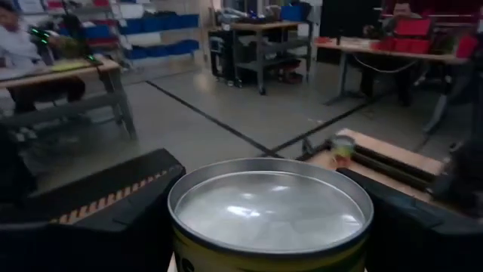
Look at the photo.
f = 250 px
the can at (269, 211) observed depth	9.1 cm
